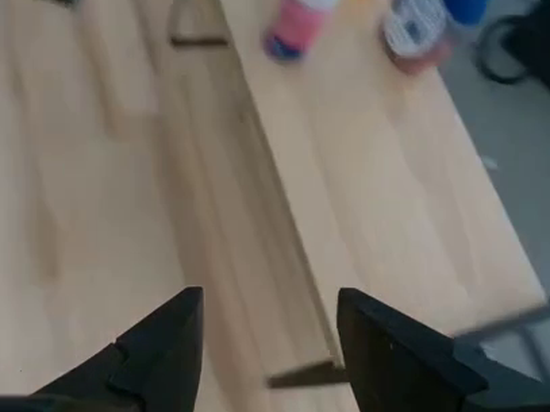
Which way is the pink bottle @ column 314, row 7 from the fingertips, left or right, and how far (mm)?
right by 44

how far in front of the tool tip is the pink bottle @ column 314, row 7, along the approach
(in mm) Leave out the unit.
249

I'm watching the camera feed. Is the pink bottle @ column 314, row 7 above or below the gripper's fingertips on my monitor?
above

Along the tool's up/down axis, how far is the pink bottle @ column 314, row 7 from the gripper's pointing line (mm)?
up by 94

